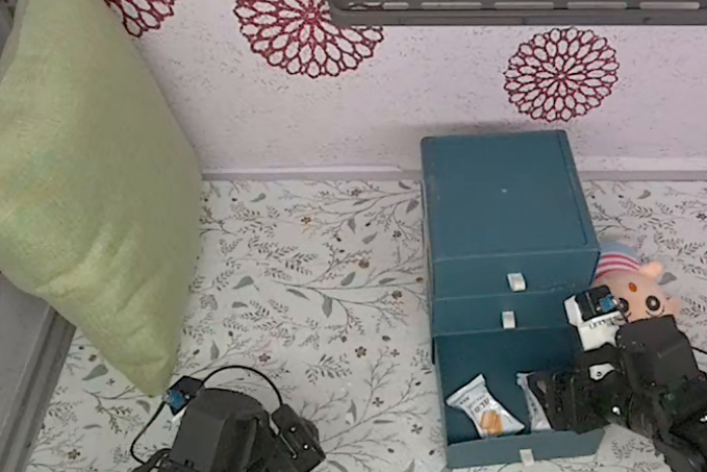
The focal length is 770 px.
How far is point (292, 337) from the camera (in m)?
1.06
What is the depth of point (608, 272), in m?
1.04
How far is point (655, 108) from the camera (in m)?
1.21
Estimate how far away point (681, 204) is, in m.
1.21
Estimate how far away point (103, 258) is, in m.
0.86
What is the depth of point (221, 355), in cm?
103.9
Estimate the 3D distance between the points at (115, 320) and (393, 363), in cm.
34.9
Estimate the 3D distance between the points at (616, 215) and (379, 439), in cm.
51.3
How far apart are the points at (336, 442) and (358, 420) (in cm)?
3.9
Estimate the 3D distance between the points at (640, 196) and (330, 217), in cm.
48.9
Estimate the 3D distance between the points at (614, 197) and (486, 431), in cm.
47.3
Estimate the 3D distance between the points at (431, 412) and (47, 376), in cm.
52.2
